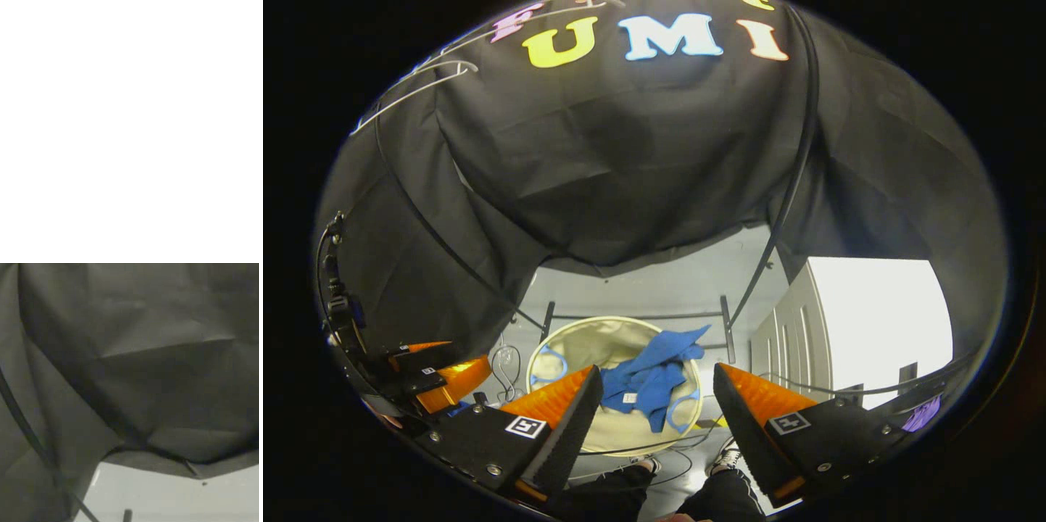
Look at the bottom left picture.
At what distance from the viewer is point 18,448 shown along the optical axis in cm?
116.7

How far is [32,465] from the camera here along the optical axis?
1.237 metres

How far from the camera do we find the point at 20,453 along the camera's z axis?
117.9 centimetres

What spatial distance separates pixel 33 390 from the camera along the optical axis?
119.6 centimetres

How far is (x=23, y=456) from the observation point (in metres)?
1.190

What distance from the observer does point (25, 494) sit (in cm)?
120.0
